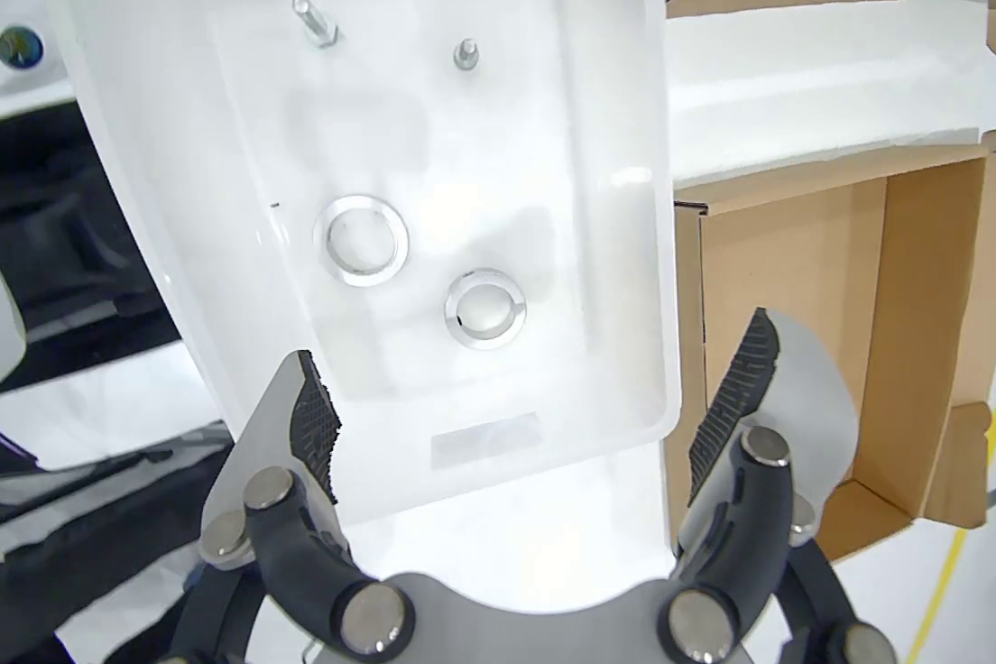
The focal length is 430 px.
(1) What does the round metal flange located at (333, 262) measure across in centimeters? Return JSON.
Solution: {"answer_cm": 5.0}
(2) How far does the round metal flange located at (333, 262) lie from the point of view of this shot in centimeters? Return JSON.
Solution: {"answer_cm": 24.1}
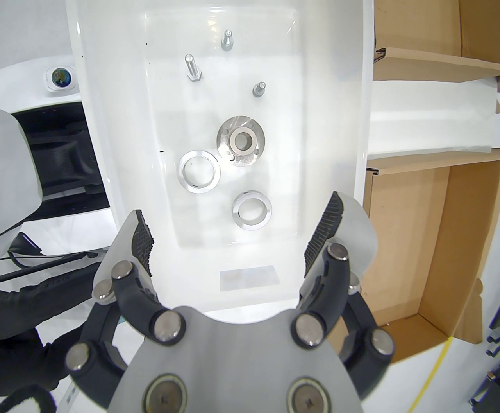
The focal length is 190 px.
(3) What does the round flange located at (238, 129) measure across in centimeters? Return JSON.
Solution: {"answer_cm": 5.6}
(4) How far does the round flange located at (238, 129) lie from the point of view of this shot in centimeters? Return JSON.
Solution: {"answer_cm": 21.1}
